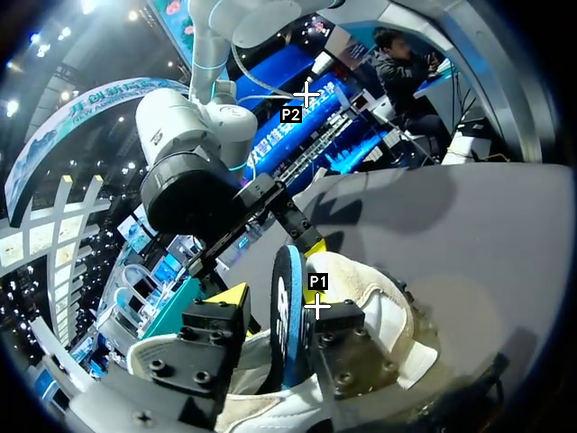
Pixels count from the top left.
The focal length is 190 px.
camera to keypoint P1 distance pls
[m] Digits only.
0.081
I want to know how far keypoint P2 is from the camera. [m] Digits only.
2.008
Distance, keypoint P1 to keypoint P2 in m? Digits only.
2.488
